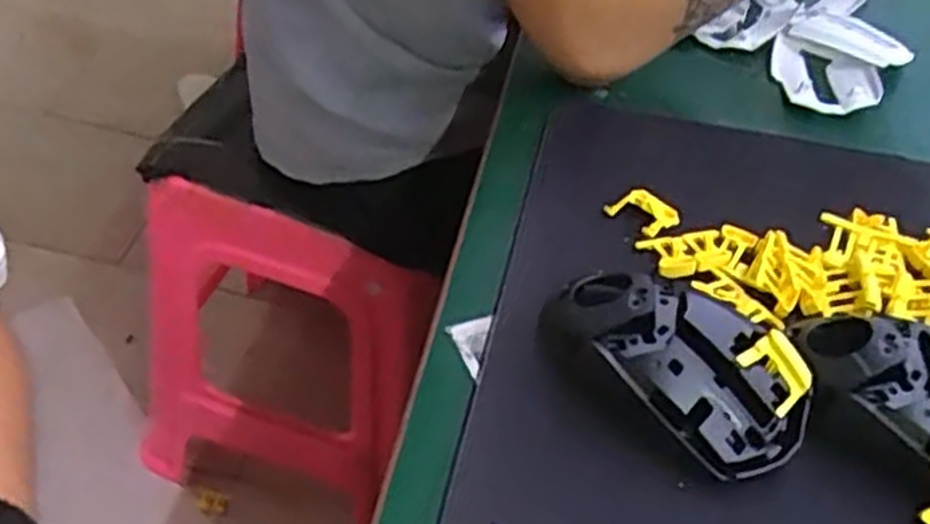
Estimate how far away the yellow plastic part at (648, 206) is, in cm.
44.7
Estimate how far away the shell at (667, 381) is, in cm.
37.1
